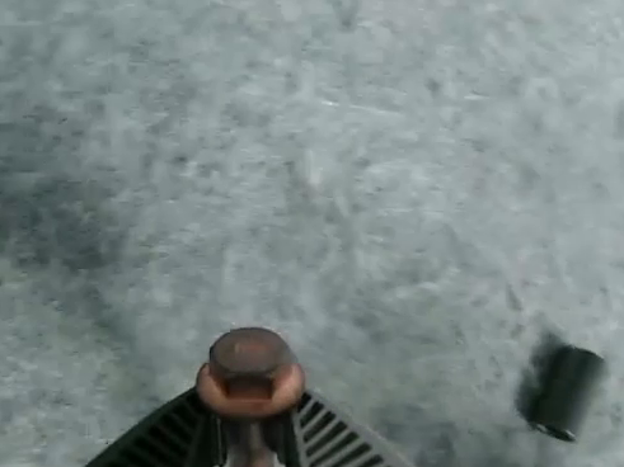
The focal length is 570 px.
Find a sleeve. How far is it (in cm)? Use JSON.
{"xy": [562, 392], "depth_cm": 21.9}
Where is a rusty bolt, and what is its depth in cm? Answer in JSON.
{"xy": [248, 373], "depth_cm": 11.2}
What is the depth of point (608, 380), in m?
0.24
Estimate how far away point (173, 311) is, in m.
0.18
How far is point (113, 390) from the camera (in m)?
0.18
